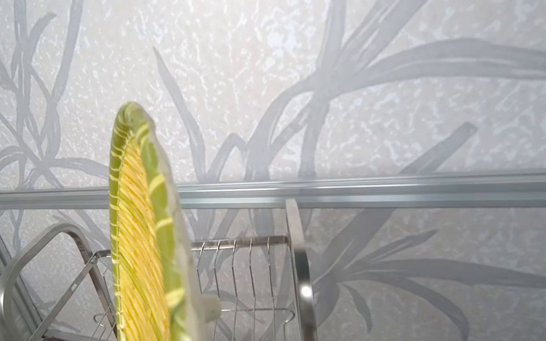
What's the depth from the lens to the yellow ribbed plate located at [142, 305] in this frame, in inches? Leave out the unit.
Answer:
6.4
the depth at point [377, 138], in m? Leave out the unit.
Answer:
0.436
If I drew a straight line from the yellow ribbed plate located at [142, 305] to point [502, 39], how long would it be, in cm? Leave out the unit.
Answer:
41.6
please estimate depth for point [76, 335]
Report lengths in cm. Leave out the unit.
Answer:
70.1
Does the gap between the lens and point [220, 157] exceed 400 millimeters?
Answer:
Yes
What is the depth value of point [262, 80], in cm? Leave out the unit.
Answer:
43.1
